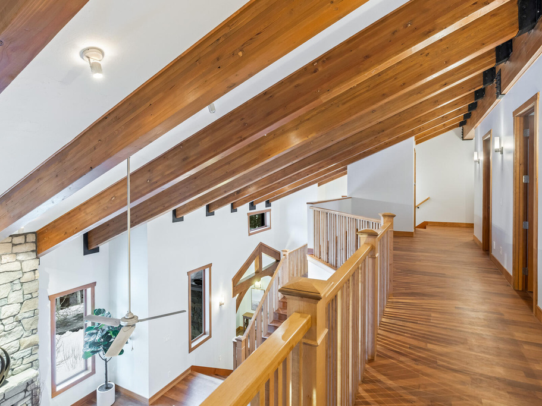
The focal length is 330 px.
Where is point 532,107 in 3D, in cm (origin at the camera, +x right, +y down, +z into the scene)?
(283, -104, 352)

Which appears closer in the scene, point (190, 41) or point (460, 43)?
point (190, 41)

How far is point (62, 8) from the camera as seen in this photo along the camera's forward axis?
4.48ft

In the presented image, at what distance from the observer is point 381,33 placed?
2.79 meters

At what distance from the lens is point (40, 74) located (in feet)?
6.08

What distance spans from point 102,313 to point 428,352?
4.91 meters

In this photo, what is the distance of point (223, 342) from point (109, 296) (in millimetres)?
2988

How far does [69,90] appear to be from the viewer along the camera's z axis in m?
2.06

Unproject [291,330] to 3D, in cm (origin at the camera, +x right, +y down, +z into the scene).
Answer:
(8, 46, 118)

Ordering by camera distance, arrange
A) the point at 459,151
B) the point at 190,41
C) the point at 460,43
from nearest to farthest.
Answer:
the point at 190,41
the point at 460,43
the point at 459,151

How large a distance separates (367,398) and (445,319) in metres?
1.59

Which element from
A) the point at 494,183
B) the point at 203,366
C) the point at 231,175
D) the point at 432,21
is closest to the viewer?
the point at 432,21

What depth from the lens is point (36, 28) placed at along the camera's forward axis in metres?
1.42

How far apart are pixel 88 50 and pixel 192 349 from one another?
239 inches

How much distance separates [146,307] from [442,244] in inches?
235

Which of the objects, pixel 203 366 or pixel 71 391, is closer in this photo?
pixel 71 391

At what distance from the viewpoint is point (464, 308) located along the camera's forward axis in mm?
3458

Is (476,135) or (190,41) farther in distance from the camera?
(476,135)

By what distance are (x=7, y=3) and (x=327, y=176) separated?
9.17 meters

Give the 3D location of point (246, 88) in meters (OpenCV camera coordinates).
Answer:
(-0.23, -1.06, 2.99)

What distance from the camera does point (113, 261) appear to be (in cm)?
581

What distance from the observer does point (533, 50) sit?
321 cm

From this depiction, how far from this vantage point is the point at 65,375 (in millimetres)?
5189
